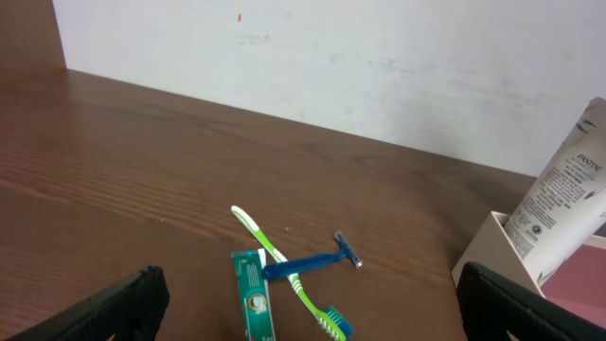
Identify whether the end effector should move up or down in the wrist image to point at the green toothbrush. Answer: Should be down.
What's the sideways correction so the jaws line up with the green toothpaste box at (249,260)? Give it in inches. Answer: It comes to 2.1 inches to the left.
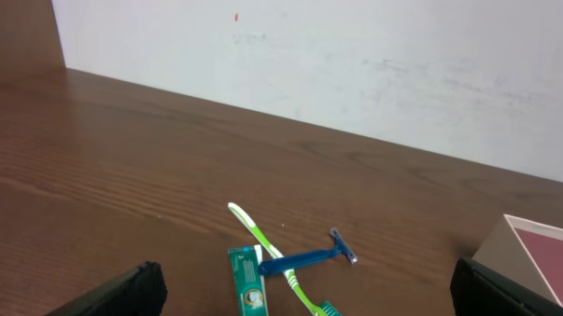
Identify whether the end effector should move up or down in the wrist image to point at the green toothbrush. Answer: Should be down.
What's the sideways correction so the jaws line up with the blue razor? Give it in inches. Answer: It comes to 1.0 inches to the left.
